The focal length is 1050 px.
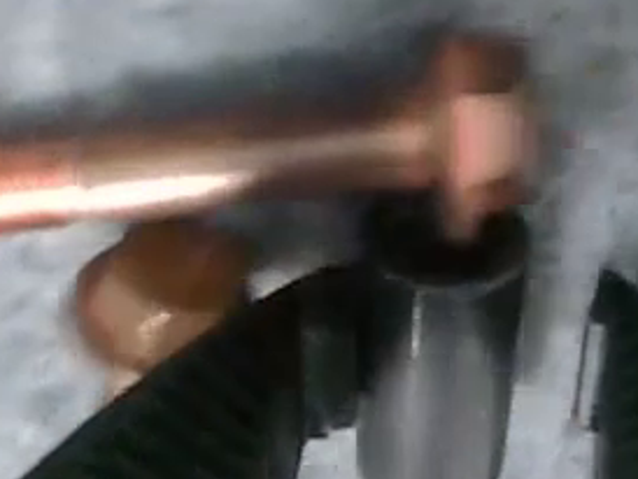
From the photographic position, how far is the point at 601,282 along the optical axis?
0.394 feet

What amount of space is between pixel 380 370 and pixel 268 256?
22 millimetres

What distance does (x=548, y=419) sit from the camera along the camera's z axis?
0.14m

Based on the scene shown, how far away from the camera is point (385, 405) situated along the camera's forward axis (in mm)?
111

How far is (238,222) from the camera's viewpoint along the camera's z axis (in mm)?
120

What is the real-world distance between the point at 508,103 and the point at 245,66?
0.03 meters

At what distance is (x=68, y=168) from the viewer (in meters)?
0.11

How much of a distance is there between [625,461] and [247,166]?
4.5 cm

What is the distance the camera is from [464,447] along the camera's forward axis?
0.11 metres

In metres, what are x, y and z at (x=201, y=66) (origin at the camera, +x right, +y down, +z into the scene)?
(-0.012, -0.018, 0.109)

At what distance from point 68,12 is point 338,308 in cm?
4.1

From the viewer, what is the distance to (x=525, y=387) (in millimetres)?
133

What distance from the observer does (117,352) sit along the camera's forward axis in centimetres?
11.2

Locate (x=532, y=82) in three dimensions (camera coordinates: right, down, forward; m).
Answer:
(0.022, -0.016, 0.107)

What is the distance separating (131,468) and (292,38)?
43mm

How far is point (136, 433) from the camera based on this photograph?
0.324 ft

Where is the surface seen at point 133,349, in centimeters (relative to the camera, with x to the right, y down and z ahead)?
(-1.9, 1.1, 11.1)
